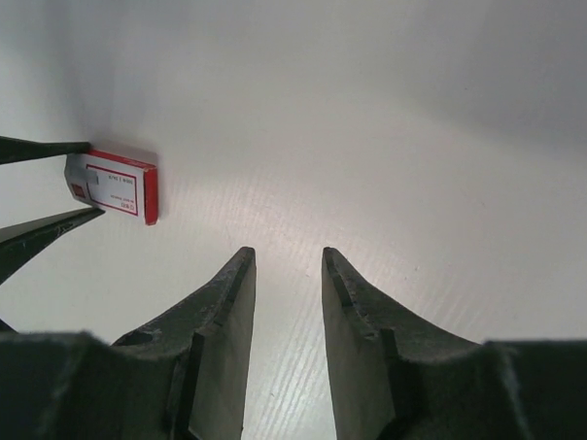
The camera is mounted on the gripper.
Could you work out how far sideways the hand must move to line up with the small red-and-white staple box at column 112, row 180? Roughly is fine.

0.11 meters left to line up with the small red-and-white staple box at column 112, row 180.

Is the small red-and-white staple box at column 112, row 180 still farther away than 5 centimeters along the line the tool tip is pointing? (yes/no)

yes

